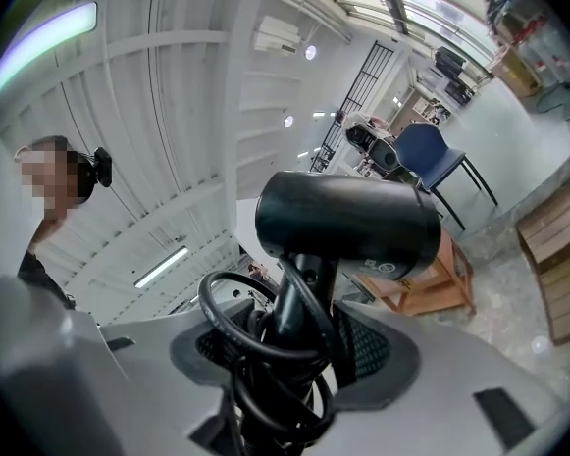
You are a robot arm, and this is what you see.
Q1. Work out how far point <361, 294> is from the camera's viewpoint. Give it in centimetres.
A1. 155.6 centimetres from the camera.

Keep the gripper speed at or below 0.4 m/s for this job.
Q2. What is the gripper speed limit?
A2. 0.4 m/s

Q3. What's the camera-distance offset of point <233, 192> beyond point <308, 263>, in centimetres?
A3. Close to 241.5 centimetres.

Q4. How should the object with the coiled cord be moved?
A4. Grip the handle, avoid snagging the cord.

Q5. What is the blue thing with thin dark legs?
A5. It is a chair.

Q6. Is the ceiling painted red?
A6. No, it's white.

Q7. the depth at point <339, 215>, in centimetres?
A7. Depth: 9.6 centimetres.

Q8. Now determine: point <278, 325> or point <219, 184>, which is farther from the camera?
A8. Looks like point <219, 184>.

